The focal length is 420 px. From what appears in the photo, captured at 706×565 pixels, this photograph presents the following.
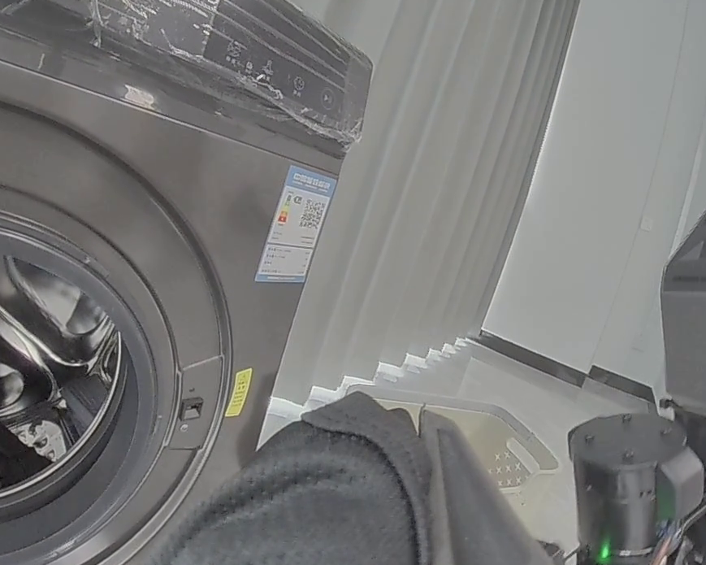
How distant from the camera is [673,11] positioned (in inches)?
72.45

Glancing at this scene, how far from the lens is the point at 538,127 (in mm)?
2195

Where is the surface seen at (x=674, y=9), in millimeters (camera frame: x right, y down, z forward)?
(2043, -1667, 1834)

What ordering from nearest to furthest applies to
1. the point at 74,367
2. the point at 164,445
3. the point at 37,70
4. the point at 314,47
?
the point at 37,70
the point at 314,47
the point at 164,445
the point at 74,367

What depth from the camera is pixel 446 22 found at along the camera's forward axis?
3.665 feet

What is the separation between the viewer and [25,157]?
0.707ft

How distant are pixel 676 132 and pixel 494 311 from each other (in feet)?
5.35

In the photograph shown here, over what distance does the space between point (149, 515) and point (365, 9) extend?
1063mm

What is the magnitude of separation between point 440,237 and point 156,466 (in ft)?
4.72

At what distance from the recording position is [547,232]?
2429 mm

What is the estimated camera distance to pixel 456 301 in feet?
6.92

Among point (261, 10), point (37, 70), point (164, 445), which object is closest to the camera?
point (37, 70)

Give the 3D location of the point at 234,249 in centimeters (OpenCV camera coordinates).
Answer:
(-10.1, -2.6, 35.6)

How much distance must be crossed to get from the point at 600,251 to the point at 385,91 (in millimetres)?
1881

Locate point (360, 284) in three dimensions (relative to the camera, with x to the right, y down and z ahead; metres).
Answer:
(0.022, 0.006, 1.363)

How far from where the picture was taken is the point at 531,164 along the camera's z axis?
7.689ft

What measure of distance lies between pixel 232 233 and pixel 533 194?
249.1 cm

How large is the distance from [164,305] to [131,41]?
20.1 cm

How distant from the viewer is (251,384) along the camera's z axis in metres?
0.44

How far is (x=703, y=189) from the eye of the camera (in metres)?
1.98

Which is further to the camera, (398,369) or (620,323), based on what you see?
(620,323)

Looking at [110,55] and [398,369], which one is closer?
[110,55]

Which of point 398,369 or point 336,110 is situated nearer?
point 336,110
